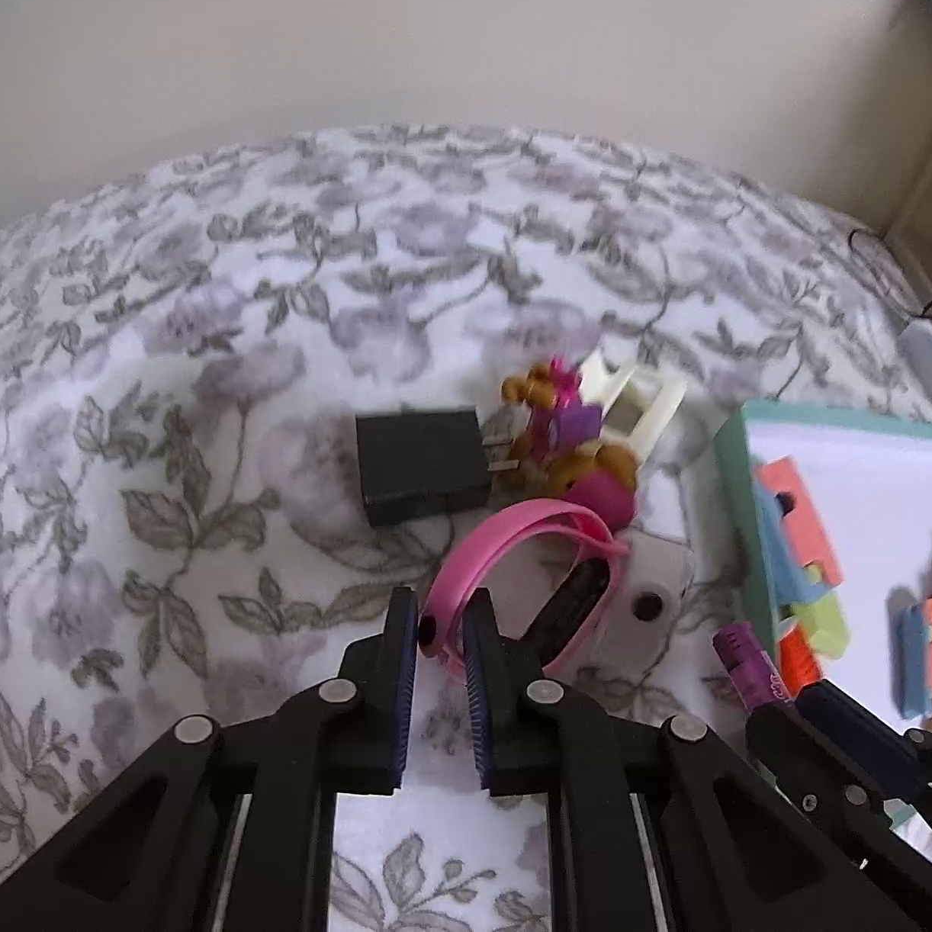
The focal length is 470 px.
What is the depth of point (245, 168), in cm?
34.9
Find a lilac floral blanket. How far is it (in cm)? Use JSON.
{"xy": [105, 527], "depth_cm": 20.2}
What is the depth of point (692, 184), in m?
0.320
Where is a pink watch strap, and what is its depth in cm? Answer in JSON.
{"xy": [538, 517], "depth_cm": 12.6}
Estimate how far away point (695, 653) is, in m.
0.169
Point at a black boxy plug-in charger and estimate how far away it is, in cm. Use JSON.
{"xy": [423, 465], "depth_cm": 18.1}
